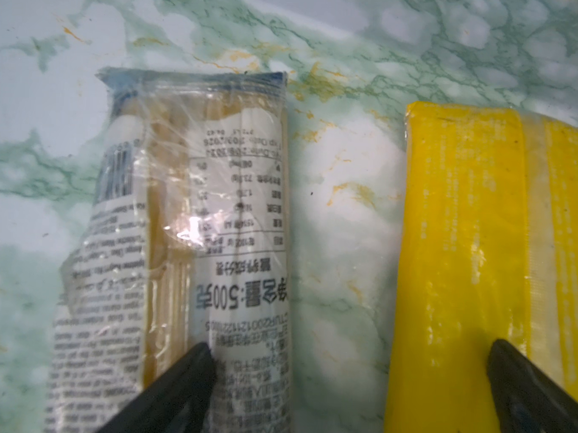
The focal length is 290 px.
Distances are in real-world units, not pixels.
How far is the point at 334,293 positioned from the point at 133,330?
0.072 m

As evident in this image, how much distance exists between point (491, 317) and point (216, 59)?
0.168 m

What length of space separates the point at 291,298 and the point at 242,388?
3.9 centimetres

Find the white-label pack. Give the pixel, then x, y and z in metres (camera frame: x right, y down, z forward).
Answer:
(202, 212), at (-0.028, -0.002, 0.108)

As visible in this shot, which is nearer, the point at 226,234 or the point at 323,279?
the point at 226,234

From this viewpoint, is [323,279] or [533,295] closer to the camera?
[533,295]

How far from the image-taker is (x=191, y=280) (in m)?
0.103

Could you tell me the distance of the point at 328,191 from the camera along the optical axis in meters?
0.135

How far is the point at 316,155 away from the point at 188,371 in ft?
0.308

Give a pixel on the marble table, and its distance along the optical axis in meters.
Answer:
(228, 14), 0.159 meters

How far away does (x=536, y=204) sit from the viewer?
92 mm

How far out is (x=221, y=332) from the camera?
0.101m

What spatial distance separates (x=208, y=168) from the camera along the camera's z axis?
110mm

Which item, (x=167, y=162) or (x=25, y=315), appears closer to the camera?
(x=167, y=162)

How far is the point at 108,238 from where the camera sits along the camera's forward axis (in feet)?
0.364

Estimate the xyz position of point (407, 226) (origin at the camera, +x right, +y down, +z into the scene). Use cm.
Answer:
(4.7, 0.4, 10.6)

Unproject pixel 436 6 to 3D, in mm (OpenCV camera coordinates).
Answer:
(84, -114, 143)

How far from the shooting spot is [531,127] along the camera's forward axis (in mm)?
99

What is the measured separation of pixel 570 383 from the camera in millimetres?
80
